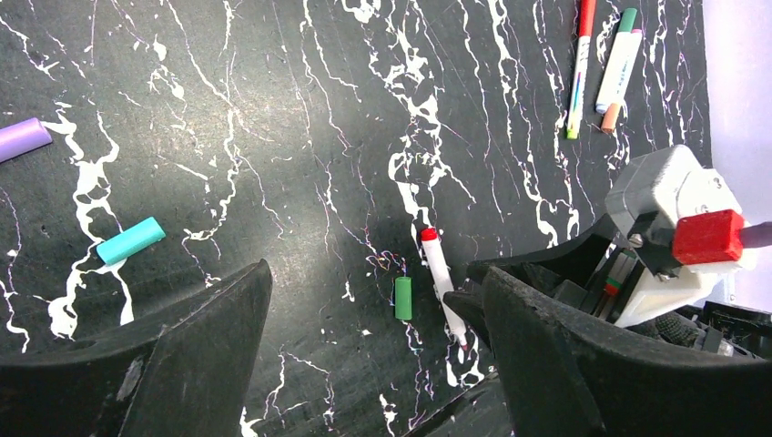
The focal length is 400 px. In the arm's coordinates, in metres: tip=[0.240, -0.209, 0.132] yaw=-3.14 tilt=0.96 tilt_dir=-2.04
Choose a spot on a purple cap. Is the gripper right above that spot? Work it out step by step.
Purple cap: at (25, 136)
Where the gripper would land: (277, 243)
Offset right in the image ≈ -0.119 m
Offset up in the image ≈ 0.056 m
Image right, in the arm's axes = (cos(yaw), sin(yaw)) = (cos(-3.14), sin(-3.14)) = (-1.000, -0.002)
Image up, in the arm's axes = (-sin(yaw), cos(yaw)) = (0.002, -1.000)
Move = offset right × image right + offset up × image up = -0.119 × (-1.000, -0.002) + 0.056 × (0.002, -1.000) = (0.119, -0.056) m
New position = tip + move = (0.240, -0.209) + (0.119, -0.056) = (0.359, -0.265) m
Distance to move = √(0.119² + (-0.056)²) = 0.132 m
Lined up (within 0.02 m)? 0.132 ≥ 0.02, so no
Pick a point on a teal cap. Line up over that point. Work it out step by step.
Teal cap: at (143, 234)
Where the gripper would land: (277, 243)
Offset right in the image ≈ -0.073 m
Offset up in the image ≈ 0.009 m
Image right, in the arm's axes = (cos(yaw), sin(yaw)) = (cos(-3.14), sin(-3.14)) = (-1.000, -0.002)
Image up, in the arm's axes = (-sin(yaw), cos(yaw)) = (0.002, -1.000)
Move = offset right × image right + offset up × image up = -0.073 × (-1.000, -0.002) + 0.009 × (0.002, -1.000) = (0.073, -0.009) m
New position = tip + move = (0.240, -0.209) + (0.073, -0.009) = (0.313, -0.218) m
Distance to move = √(0.073² + (-0.009)²) = 0.074 m
Lined up before moving (within 0.02 m)? 0.074 ≥ 0.02, so no
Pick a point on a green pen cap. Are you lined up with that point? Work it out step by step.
Green pen cap: at (403, 284)
Where the gripper would land: (277, 243)
Offset right in the image ≈ 0.092 m
Offset up in the image ≈ -0.035 m
Image right, in the arm's axes = (cos(yaw), sin(yaw)) = (cos(-3.14), sin(-3.14)) = (-1.000, -0.002)
Image up, in the arm's axes = (-sin(yaw), cos(yaw)) = (0.002, -1.000)
Move = offset right × image right + offset up × image up = 0.092 × (-1.000, -0.002) + (-0.035) × (0.002, -1.000) = (-0.092, 0.035) m
New position = tip + move = (0.240, -0.209) + (-0.092, 0.035) = (0.148, -0.174) m
Distance to move = √((-0.092)² + 0.035²) = 0.098 m
Lined up (within 0.02 m)? 0.098 ≥ 0.02, so no
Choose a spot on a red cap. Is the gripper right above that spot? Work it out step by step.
Red cap: at (430, 232)
Where the gripper would land: (277, 243)
Offset right in the image ≈ 0.115 m
Offset up in the image ≈ 0.003 m
Image right, in the arm's axes = (cos(yaw), sin(yaw)) = (cos(-3.14), sin(-3.14)) = (-1.000, -0.002)
Image up, in the arm's axes = (-sin(yaw), cos(yaw)) = (0.002, -1.000)
Move = offset right × image right + offset up × image up = 0.115 × (-1.000, -0.002) + 0.003 × (0.002, -1.000) = (-0.115, -0.003) m
New position = tip + move = (0.240, -0.209) + (-0.115, -0.003) = (0.125, -0.212) m
Distance to move = √((-0.115)² + (-0.003)²) = 0.115 m
Lined up (within 0.02 m)? 0.115 ≥ 0.02, so no
